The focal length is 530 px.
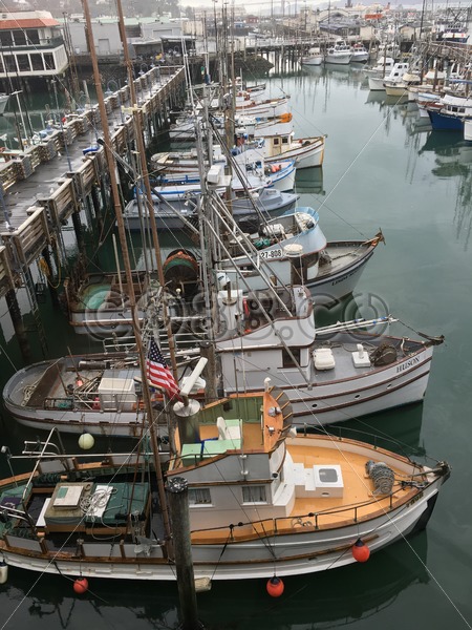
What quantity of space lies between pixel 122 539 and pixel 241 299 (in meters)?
7.95

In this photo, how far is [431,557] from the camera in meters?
13.3

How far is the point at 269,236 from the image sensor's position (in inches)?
971

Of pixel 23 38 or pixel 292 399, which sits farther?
pixel 23 38

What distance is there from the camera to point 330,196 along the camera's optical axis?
127 ft

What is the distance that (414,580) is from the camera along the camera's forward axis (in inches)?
507

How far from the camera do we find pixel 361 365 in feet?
56.8

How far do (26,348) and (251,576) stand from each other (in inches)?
486

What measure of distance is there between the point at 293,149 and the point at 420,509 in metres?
33.3

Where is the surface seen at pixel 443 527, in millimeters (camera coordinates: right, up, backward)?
(5472, -5610, -13938)

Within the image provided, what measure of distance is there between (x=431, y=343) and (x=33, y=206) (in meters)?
16.4

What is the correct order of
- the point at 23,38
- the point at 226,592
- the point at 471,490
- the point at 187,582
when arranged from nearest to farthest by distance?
the point at 187,582
the point at 226,592
the point at 471,490
the point at 23,38

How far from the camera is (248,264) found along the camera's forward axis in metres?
23.7

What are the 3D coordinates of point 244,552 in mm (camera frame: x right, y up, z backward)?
(205, -5463, -12133)

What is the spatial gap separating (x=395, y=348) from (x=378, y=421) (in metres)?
2.58

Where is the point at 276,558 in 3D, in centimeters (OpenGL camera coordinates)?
(93, -561, -1219)

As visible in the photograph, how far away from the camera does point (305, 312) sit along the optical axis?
16.5 meters

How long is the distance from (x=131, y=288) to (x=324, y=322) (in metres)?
14.9

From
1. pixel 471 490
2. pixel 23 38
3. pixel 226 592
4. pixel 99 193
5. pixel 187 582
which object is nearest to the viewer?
pixel 187 582

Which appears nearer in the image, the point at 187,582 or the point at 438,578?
the point at 187,582

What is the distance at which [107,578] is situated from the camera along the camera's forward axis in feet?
40.9

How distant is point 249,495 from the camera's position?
1202cm

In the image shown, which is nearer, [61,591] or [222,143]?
[61,591]
